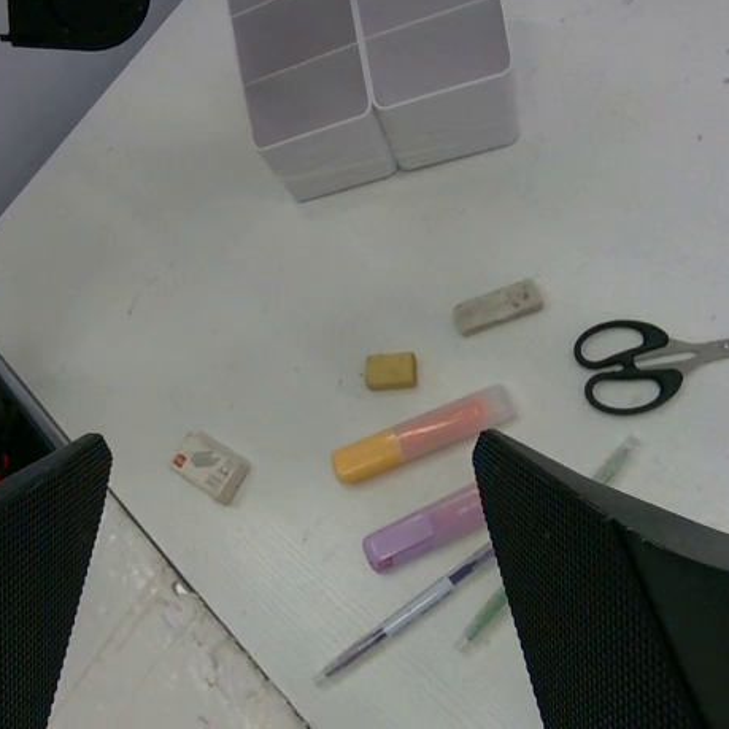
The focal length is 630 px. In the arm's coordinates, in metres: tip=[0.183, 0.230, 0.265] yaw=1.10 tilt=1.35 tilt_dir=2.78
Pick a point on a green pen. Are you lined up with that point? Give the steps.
Green pen: pixel (488, 613)
Spot straight below the gripper: (482, 562)
Gap right in the picture ~ -0.001 m
Gap up in the picture ~ -0.027 m
Picture right, in the arm's axes = (cos(yaw), sin(yaw)) = (cos(1.10), sin(1.10)) = (0.454, 0.891)
Picture up, in the arm's axes = (-sin(yaw), cos(yaw)) = (-0.891, 0.454)
Move = gap right * picture right + gap up * picture up = -0.001 * (0.454, 0.891) + (-0.027) * (-0.891, 0.454) = (0.024, -0.013) m
Target = tip + move = (0.183, 0.230) + (0.024, -0.013) = (0.207, 0.217) m
Distance to move = sqrt(0.024**2 + (-0.013)**2) = 0.027 m
Lined up (within 0.02 m)? 0.027 >= 0.02, so no
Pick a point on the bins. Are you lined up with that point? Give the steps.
Bins: pixel (372, 78)
Spot straight below the gripper: (482, 562)
Gap right in the picture ~ -0.021 m
Gap up in the picture ~ 0.315 m
Picture right, in the arm's axes = (cos(yaw), sin(yaw)) = (cos(1.10), sin(1.10)) = (0.454, 0.891)
Picture up, in the arm's axes = (-sin(yaw), cos(yaw)) = (-0.891, 0.454)
Move = gap right * picture right + gap up * picture up = -0.021 * (0.454, 0.891) + 0.315 * (-0.891, 0.454) = (-0.290, 0.124) m
Target = tip + move = (0.183, 0.230) + (-0.290, 0.124) = (-0.107, 0.354) m
Distance to move = sqrt((-0.290)**2 + 0.124**2) = 0.315 m
Lined up (within 0.02 m)? 0.315 >= 0.02, so no
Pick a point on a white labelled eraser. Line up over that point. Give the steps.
White labelled eraser: pixel (208, 466)
Spot straight below the gripper: (482, 562)
Gap right in the picture ~ -0.177 m
Gap up in the picture ~ 0.074 m
Picture right, in the arm's axes = (cos(yaw), sin(yaw)) = (cos(1.10), sin(1.10)) = (0.454, 0.891)
Picture up, in the arm's axes = (-sin(yaw), cos(yaw)) = (-0.891, 0.454)
Move = gap right * picture right + gap up * picture up = -0.177 * (0.454, 0.891) + 0.074 * (-0.891, 0.454) = (-0.146, -0.124) m
Target = tip + move = (0.183, 0.230) + (-0.146, -0.124) = (0.037, 0.106) m
Distance to move = sqrt((-0.146)**2 + (-0.124)**2) = 0.192 m
Lined up already (within 0.02 m)? 0.192 >= 0.02, so no
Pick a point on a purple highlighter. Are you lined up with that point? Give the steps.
Purple highlighter: pixel (424, 526)
Spot straight below the gripper: (482, 562)
Gap right in the picture ~ -0.029 m
Gap up in the picture ~ 0.021 m
Picture right, in the arm's axes = (cos(yaw), sin(yaw)) = (cos(1.10), sin(1.10)) = (0.454, 0.891)
Picture up, in the arm's axes = (-sin(yaw), cos(yaw)) = (-0.891, 0.454)
Move = gap right * picture right + gap up * picture up = -0.029 * (0.454, 0.891) + 0.021 * (-0.891, 0.454) = (-0.032, -0.016) m
Target = tip + move = (0.183, 0.230) + (-0.032, -0.016) = (0.151, 0.214) m
Distance to move = sqrt((-0.032)**2 + (-0.016)**2) = 0.036 m
Lined up (within 0.02 m)? 0.036 >= 0.02, so no
